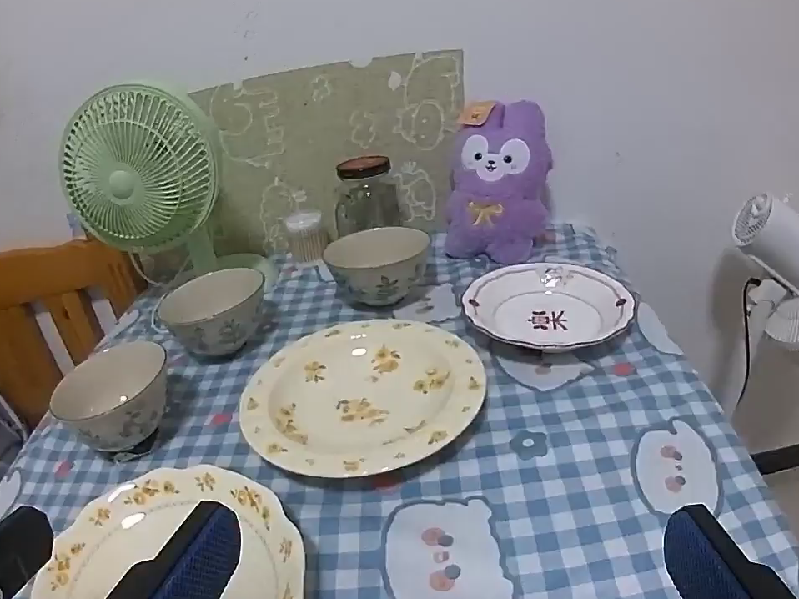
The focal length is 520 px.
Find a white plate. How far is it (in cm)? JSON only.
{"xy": [535, 305], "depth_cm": 55.9}
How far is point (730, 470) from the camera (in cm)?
34.5
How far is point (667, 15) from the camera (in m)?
0.584
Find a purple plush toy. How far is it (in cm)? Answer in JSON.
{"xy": [503, 158], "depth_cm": 62.4}
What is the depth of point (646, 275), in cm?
83.4
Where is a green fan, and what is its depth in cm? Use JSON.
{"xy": [137, 148], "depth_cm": 44.4}
